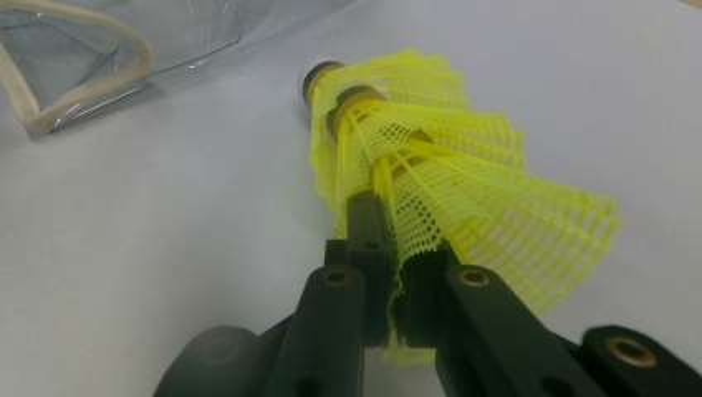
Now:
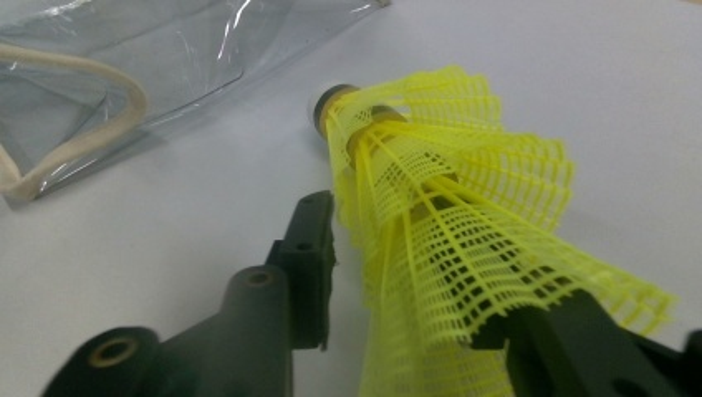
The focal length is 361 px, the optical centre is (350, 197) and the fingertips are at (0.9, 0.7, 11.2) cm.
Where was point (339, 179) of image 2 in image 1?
[316, 151]
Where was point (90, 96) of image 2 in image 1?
[105, 46]
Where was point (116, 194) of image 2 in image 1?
[118, 136]
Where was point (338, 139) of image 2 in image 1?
[320, 115]
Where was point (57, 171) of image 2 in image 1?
[70, 110]
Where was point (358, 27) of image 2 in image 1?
[360, 3]
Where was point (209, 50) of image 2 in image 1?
[211, 14]
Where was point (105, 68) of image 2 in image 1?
[117, 24]
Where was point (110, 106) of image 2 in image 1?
[120, 57]
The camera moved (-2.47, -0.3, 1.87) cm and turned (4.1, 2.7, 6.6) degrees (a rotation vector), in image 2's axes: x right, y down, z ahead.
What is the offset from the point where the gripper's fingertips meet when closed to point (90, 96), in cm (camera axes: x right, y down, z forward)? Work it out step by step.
Same point in image 1: (105, 46)
Lens distortion: small
With the camera's turn undone = (105, 46) rotated by (-4.1, -2.7, -6.6) degrees = (71, 101)
Parallax in x = 71 - 90 = -19 px
Pixels from centre = 71 - 350 = -279 px
Depth = (focal length × move right - pixels from centre × move ahead) / parallax = (361 × (-2.47) - (-279) × 1.87) / (-19) = (-891.67 - (-521.73)) / (-19) = -369.94 / (-19) = 19.5 cm
Right of the camera ≈ -14.2 cm
Down from the camera ≈ -5.5 cm
From the fingertips = (right, down, depth) - fingertips = (-14.2, -5.5, 19.5) - (0.9, 0.7, 11.2) = (-15.1, -6.2, 8.3) cm
Between the fingers? no
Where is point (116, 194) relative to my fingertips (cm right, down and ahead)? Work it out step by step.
Same point in image 1: (118, 136)
Lens distortion: small
With the camera's turn undone = (118, 136) rotated by (-4.1, -2.7, -6.6) degrees = (91, 189)
Parallax in x = 91 - 116 = -25 px
Pixels from centre = 91 - 350 = -259 px
Depth = (focal length × move right - pixels from centre × move ahead) / parallax = (361 × (-2.47) - (-259) × 1.87) / (-25) = (-891.67 - (-484.33)) / (-25) = -407.34 / (-25) = 16.3 cm
Right of the camera = (x - centre x) × depth / focal length = (116 - 350) × 16.3 / 361 = -10.6 cm
Down from the camera = (y - centre y) × depth / focal length = (194 - 197) × 16.3 / 361 = -0.1 cm
From the fingertips = (right, down, depth) - fingertips = (-10.6, -0.1, 16.3) - (0.9, 0.7, 11.2) = (-11.5, -0.8, 5.1) cm
Between the fingers? no
